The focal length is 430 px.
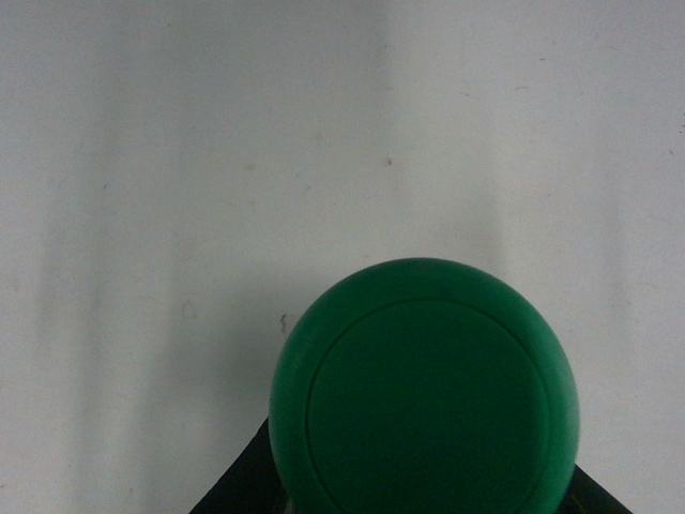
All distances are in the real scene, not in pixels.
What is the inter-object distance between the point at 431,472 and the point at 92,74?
0.498 ft

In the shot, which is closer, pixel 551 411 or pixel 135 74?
pixel 551 411

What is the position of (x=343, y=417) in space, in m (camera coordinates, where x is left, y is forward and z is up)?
(0.001, 0.062, -0.022)

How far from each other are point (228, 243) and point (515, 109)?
0.106m

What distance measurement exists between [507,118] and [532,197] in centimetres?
2.8

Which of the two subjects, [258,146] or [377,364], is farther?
[258,146]

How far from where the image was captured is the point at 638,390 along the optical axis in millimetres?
133

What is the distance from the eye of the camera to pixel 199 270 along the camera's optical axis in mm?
143

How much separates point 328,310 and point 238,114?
105 millimetres

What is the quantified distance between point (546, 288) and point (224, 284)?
4.11 inches

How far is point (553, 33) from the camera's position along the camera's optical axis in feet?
0.480

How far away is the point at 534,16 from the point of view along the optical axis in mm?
147

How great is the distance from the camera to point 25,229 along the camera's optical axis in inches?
5.19

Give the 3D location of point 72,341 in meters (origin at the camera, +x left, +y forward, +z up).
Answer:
(0.090, 0.138, -0.024)

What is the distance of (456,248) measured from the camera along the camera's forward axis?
13.9cm

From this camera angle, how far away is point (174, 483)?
0.441 feet

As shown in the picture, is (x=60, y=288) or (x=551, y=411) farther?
(x=60, y=288)

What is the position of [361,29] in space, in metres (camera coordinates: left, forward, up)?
(-0.004, 0.149, 0.083)

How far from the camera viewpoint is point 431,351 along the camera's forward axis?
0.062 m

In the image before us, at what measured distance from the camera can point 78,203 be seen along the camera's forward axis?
0.141 m

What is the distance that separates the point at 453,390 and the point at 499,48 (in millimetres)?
131
